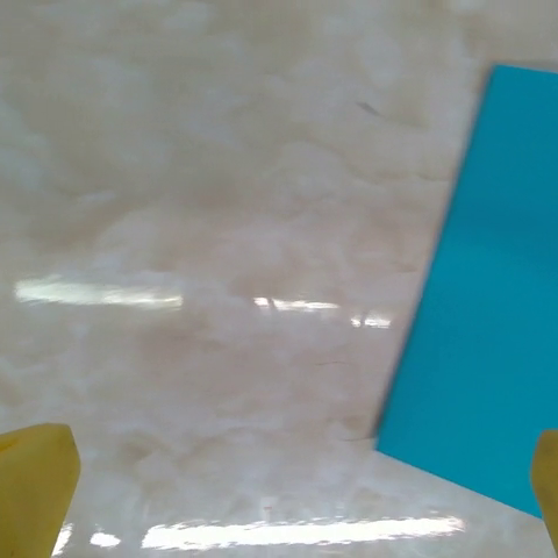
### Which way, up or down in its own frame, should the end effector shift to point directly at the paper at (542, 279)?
down

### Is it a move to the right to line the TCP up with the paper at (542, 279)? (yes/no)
yes

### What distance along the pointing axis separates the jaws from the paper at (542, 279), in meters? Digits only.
0.137

